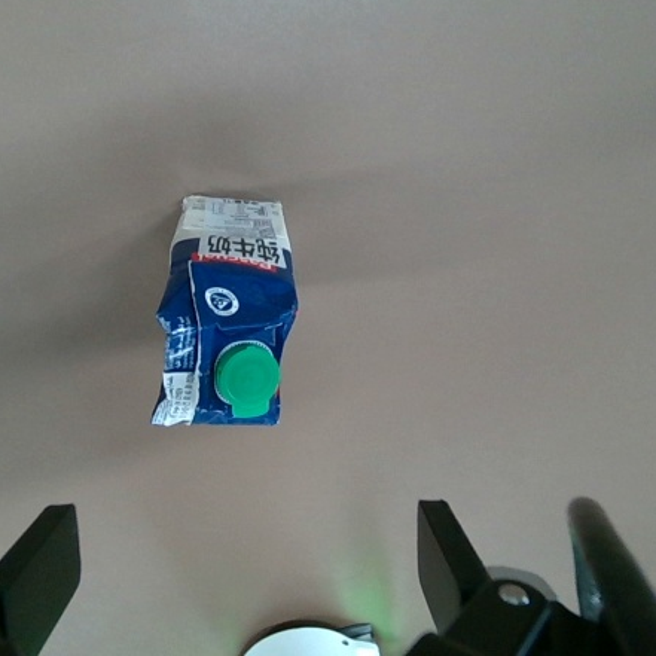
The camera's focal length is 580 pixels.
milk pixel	231,336
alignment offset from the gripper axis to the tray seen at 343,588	Not in frame
